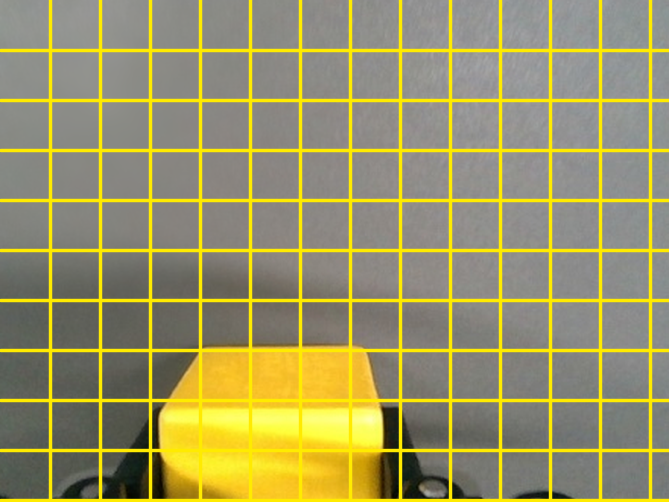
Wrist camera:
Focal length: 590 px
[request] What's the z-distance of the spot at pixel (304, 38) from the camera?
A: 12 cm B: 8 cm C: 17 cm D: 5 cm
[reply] C
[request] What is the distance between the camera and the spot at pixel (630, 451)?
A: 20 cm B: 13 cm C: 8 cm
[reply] A
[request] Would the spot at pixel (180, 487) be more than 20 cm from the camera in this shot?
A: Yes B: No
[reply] B
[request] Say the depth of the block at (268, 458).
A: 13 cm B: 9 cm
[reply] A
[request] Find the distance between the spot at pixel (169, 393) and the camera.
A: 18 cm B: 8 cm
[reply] A
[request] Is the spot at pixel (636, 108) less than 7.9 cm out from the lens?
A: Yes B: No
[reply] B
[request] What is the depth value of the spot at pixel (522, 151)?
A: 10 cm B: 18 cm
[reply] B
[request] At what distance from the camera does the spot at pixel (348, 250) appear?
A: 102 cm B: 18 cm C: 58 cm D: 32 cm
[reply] B
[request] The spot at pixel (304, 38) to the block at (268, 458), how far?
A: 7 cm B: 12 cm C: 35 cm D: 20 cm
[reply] B
